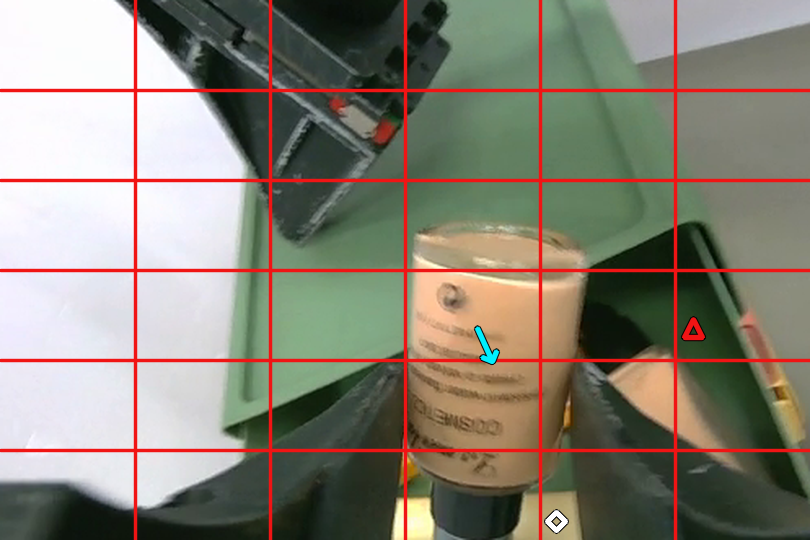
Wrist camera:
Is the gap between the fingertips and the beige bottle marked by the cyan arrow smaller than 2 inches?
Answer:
Yes
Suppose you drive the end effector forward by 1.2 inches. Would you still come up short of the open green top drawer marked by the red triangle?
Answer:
Yes
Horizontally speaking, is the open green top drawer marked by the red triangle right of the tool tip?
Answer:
Yes
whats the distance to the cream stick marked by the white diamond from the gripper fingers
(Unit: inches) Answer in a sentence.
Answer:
The cream stick marked by the white diamond is located 3.6 inches from the end effector's fingertips.
